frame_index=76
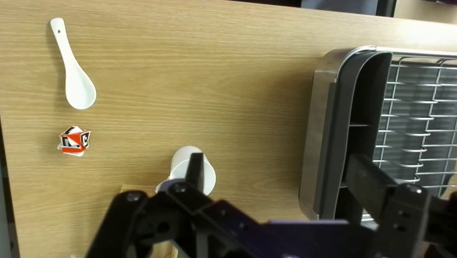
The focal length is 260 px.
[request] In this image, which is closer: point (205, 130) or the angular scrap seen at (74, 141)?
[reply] It's the angular scrap seen at (74, 141).
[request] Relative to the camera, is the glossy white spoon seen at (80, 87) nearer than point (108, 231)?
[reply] No.
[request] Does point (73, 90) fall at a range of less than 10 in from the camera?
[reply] No.
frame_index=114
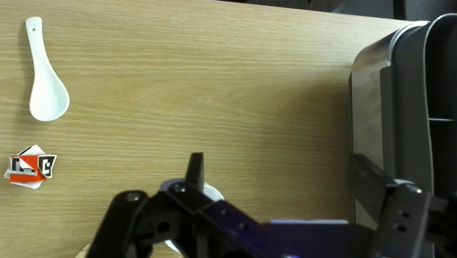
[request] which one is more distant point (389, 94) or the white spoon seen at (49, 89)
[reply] My answer is the white spoon seen at (49, 89).
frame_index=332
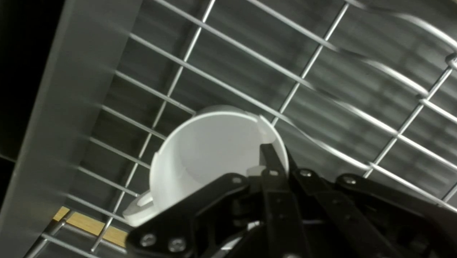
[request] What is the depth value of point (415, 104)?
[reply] Around 9.3 in.
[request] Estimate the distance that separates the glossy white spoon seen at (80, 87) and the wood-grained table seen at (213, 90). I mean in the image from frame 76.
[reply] Looks like 8.4 in.
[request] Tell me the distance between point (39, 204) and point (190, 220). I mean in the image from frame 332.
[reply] The distance is about 5.5 in.
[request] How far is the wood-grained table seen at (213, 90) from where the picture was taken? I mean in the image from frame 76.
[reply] The camera is 18.5 in from the wood-grained table seen at (213, 90).
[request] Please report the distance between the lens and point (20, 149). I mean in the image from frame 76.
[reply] Close to 16.9 in.
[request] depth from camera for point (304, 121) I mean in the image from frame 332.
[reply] 9.5 in from the camera.
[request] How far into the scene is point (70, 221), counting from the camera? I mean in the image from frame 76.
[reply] Depth: 18.7 in.
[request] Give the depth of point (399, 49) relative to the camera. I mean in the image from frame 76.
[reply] The camera is 15.5 in from point (399, 49).
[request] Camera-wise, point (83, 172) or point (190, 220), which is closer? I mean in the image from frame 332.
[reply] Point (190, 220) is nearer the lens.
